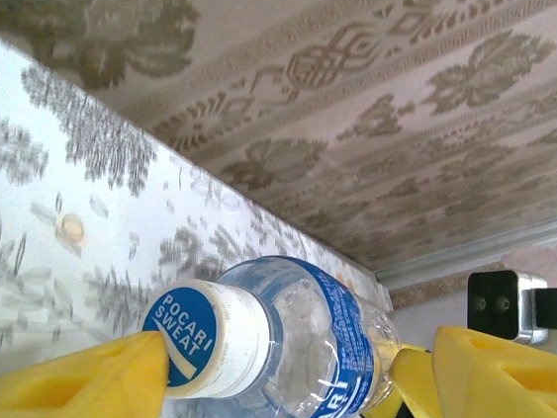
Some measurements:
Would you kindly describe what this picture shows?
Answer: The picture shows a tilted close-up view of a clear plastic drink bottle with a white cap near yellow gripper parts, with a floral-patterned white surface and a brownish patterned covering beyond it.
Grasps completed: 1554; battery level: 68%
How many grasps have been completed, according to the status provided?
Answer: 1554 grasps
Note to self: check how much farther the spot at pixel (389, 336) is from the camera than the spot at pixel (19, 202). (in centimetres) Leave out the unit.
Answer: 5.8
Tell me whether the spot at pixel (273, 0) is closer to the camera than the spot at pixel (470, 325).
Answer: yes
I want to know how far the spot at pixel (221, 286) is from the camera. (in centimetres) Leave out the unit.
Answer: 10.6
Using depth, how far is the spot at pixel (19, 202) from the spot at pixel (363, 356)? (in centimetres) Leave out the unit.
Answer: 11.6
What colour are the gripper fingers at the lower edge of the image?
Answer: The gripper fingers are yellow.
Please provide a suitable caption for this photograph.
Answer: A Pocari Sweat bottle lies between yellow gripper fingers in front of patterned surfaces.
